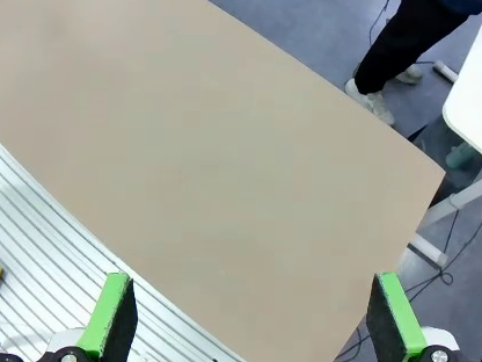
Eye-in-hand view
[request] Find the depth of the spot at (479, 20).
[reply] 2.335 metres
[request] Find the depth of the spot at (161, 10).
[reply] 0.973 metres
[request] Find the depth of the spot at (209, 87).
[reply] 0.910 metres
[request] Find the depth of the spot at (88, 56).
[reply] 0.907 metres
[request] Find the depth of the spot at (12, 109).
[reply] 0.841 metres
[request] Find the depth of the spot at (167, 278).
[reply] 0.762 metres
